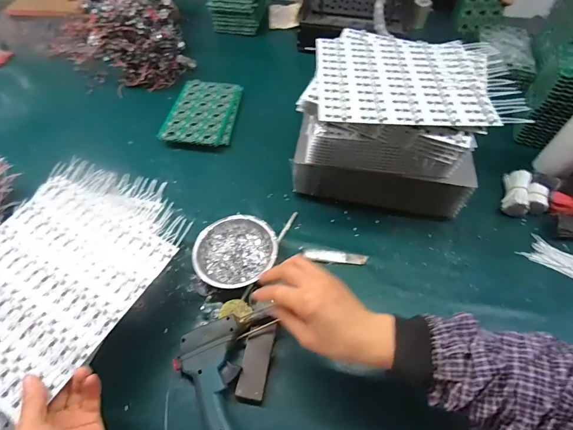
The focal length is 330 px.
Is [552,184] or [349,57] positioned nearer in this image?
[349,57]

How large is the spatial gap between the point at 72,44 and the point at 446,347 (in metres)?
1.085

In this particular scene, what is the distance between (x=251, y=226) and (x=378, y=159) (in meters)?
0.230

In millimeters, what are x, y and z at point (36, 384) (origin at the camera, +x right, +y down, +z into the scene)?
(-252, 171, 333)

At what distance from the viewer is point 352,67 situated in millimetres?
494

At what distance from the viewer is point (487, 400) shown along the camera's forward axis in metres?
0.296

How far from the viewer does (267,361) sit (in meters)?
0.443

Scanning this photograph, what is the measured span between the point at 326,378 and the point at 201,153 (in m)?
0.482

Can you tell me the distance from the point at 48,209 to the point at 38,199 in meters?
0.036

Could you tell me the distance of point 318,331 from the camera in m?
0.328

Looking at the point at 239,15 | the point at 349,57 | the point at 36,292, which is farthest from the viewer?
the point at 239,15

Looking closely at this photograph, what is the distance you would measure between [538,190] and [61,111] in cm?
112.8

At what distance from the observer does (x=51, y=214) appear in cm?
46.3

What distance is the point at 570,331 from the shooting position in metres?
0.486

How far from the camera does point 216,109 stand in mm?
720

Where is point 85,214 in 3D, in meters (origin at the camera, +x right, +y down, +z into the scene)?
(-0.282, -0.001, 0.464)

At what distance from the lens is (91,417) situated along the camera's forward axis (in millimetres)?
353

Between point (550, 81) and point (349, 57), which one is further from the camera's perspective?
point (550, 81)

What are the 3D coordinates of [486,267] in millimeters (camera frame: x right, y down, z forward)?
(327, 86, 541)

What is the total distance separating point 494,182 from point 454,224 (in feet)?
0.715

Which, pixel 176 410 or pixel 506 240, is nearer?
pixel 176 410

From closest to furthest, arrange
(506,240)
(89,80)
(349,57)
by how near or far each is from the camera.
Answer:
(349,57) < (506,240) < (89,80)

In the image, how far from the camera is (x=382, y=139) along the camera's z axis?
1.543ft
